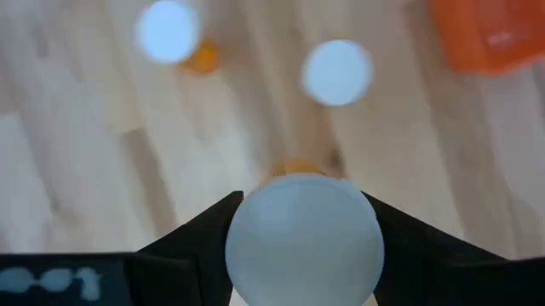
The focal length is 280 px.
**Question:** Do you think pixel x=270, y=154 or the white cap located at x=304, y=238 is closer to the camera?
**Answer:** The closer one is the white cap located at x=304, y=238.

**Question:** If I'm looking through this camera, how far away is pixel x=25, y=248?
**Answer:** Approximately 11.7 inches.

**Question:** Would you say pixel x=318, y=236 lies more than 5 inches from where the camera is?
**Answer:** No

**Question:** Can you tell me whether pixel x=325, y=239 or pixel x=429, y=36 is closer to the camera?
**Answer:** It's pixel x=325, y=239.

